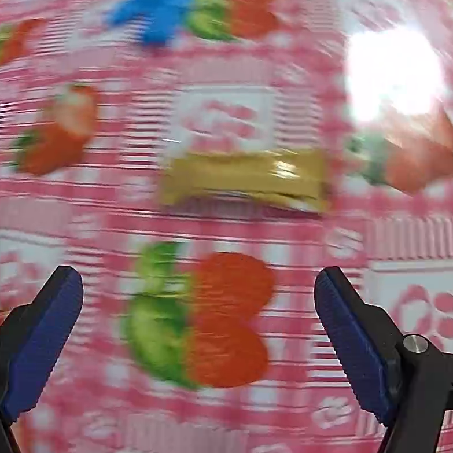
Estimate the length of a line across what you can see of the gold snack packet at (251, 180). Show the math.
Real span ≈ 9.6 cm
Edges: (161, 180), (326, 180)
Apparent span = 326 − 161 = 165 px
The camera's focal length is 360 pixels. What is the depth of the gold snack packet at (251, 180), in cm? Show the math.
Distance = focal length × real span ÷ apparent span = 360 × 9.6 ÷ 165 = 20.9 cm
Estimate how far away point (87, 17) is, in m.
0.323
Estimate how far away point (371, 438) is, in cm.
13.1
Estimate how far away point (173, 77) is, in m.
0.260
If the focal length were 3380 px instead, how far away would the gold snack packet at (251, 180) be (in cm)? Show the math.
Distance = focal length × real span ÷ apparent span = 3380 × 9.6 ÷ 165 = 196.7 cm
